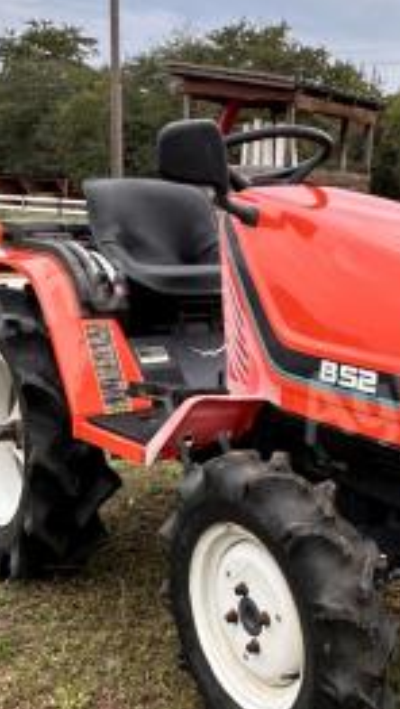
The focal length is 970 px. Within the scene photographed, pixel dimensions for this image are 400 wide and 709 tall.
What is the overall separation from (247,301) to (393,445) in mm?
601

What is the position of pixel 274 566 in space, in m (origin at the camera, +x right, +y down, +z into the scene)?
(0.17, 0.49, 2.26)

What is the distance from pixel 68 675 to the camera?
280 centimetres

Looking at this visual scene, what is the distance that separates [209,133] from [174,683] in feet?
4.92

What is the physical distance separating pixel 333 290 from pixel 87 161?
143 ft

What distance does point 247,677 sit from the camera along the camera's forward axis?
7.97 ft

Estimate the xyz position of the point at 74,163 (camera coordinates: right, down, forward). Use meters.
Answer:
(-5.68, -8.73, 45.24)

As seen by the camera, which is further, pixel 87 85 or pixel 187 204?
pixel 87 85

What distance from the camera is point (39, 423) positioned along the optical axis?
3177 mm

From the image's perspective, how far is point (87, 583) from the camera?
3.41m

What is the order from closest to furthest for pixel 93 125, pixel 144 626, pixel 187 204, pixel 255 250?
1. pixel 255 250
2. pixel 144 626
3. pixel 187 204
4. pixel 93 125

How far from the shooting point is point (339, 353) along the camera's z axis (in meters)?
2.27

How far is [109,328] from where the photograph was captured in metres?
3.18

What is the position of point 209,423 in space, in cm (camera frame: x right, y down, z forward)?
(3, 18, 261)

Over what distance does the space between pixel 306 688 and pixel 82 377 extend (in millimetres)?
1291

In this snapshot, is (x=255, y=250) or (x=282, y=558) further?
(x=255, y=250)

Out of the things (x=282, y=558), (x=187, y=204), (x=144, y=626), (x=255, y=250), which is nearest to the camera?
(x=282, y=558)

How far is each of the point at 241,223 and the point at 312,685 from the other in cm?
118

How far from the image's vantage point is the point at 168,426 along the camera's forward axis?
2542 millimetres

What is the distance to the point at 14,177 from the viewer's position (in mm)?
44649

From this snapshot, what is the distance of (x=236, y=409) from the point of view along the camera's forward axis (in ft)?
8.57

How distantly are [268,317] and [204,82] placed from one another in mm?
8925

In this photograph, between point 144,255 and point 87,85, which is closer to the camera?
point 144,255
